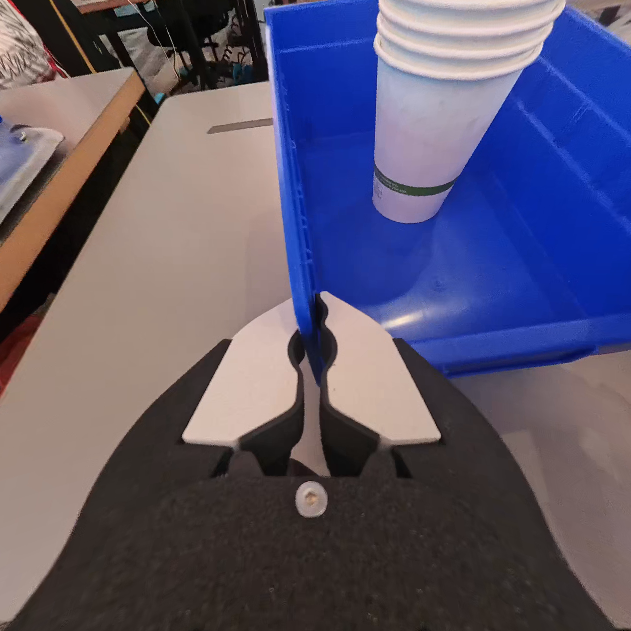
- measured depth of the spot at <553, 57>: 19 centimeters
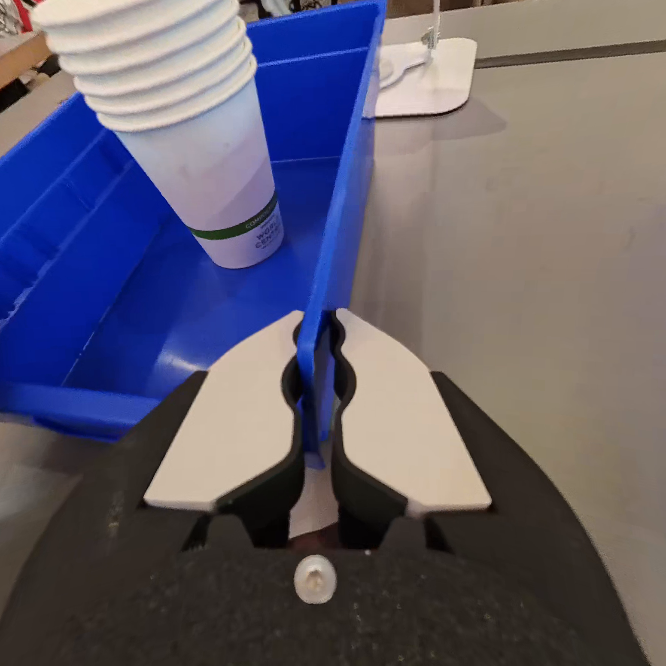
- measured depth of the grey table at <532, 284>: 22 centimeters
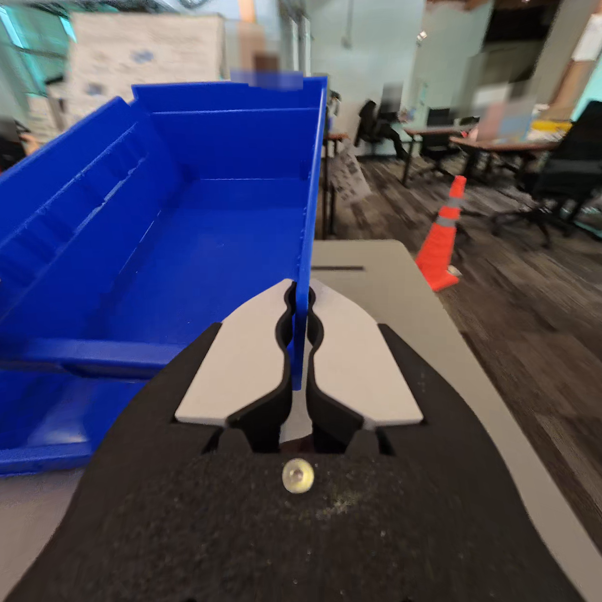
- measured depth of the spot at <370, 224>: 278 centimeters
